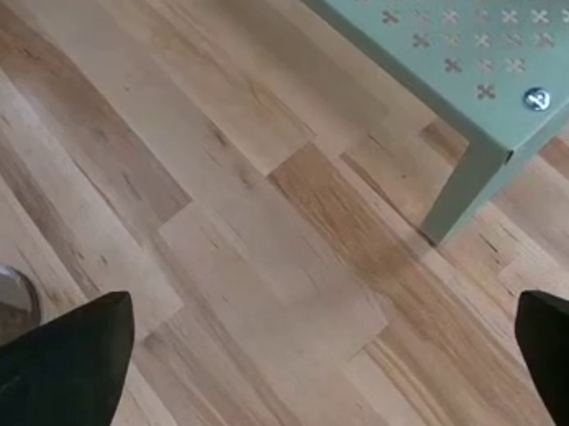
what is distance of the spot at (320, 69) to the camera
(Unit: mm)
Approximately 366 millimetres
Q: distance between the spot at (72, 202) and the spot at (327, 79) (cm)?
Approximately 18.9 centimetres
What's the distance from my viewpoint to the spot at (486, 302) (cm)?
Approximately 30.2 centimetres
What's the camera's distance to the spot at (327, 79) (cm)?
Approximately 36.3 centimetres
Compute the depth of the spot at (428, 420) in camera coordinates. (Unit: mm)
Approximately 284 millimetres
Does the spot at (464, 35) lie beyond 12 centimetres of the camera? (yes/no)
Yes
